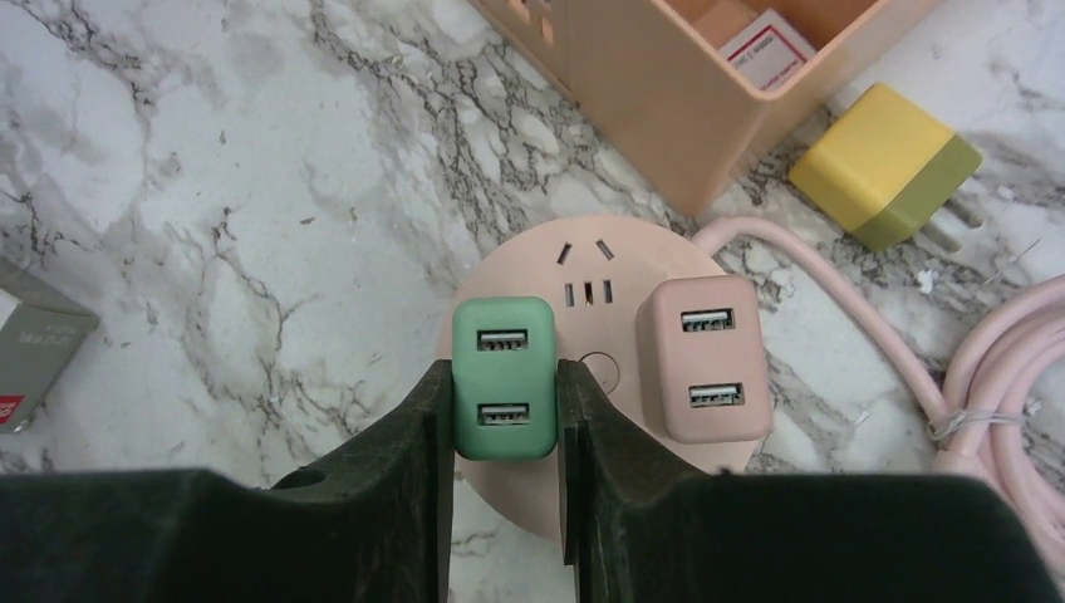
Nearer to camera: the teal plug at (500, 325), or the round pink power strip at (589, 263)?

teal plug

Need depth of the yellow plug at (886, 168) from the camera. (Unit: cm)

18.2

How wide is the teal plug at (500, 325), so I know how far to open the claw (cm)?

2.4

